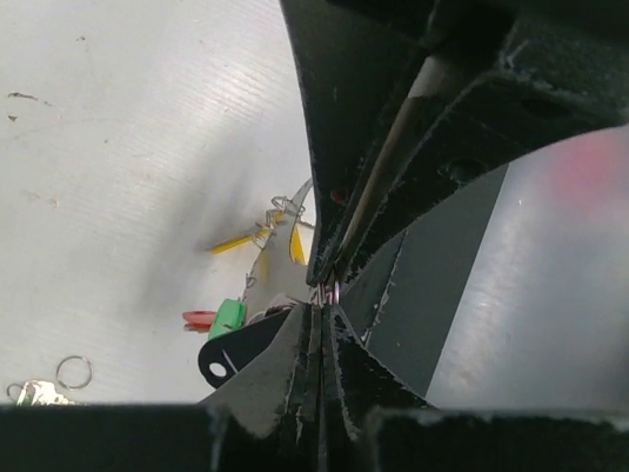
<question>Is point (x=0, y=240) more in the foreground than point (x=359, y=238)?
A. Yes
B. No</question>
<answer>B. No</answer>
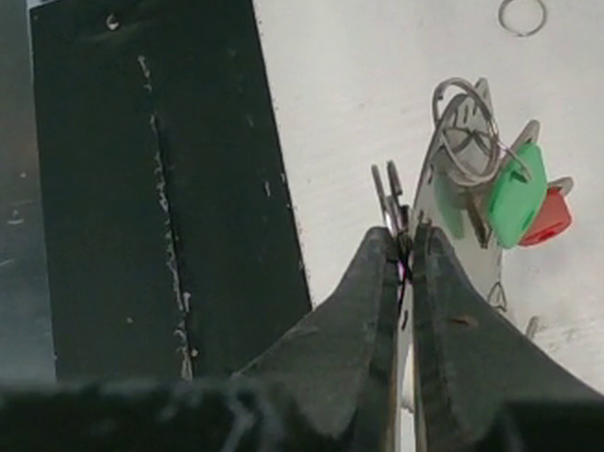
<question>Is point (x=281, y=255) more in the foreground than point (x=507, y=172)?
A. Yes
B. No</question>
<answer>B. No</answer>
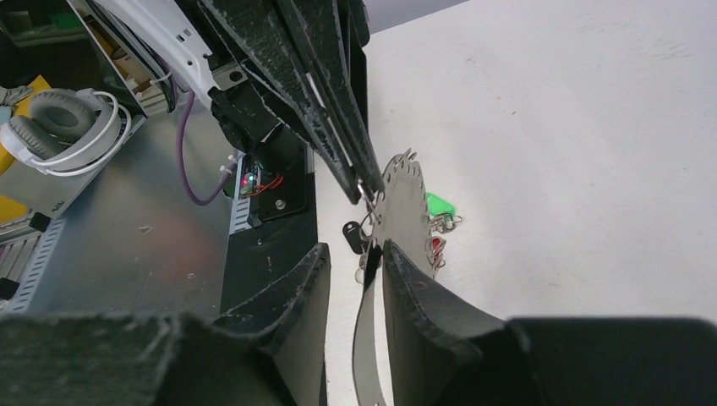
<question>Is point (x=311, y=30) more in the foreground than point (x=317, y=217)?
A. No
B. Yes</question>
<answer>B. Yes</answer>
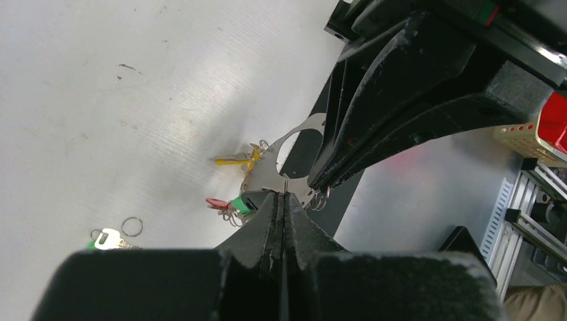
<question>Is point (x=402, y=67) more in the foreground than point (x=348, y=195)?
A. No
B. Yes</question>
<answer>B. Yes</answer>
